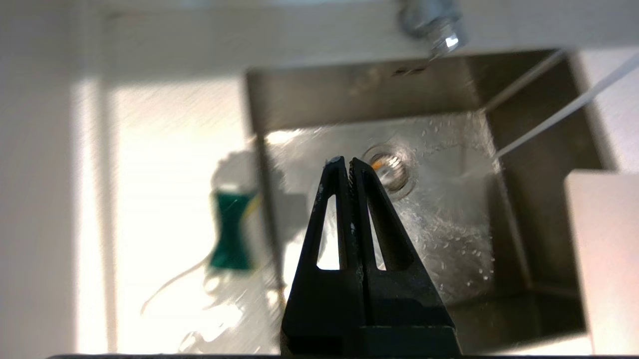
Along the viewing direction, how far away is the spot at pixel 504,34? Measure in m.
0.493 m

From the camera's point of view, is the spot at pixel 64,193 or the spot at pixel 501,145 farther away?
the spot at pixel 501,145

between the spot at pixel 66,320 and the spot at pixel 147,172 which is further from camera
the spot at pixel 147,172

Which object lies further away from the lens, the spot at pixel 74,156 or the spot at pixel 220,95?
the spot at pixel 220,95

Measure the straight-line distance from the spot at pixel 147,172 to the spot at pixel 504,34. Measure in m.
0.544 m

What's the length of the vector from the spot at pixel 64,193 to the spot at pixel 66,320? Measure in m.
0.111 m

